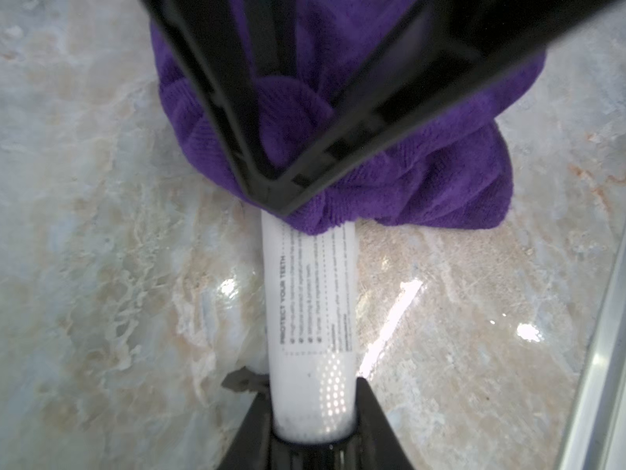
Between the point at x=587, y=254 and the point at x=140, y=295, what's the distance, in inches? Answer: About 8.5 inches, straight-line.
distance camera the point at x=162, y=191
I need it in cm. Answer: The depth is 11.0 centimetres.
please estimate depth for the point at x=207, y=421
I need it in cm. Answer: Depth: 9.3 centimetres.
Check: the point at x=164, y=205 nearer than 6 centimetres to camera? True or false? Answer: false
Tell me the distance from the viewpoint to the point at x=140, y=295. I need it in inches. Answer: Maybe 3.9 inches.
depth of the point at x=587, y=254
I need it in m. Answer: Looks like 0.139 metres.
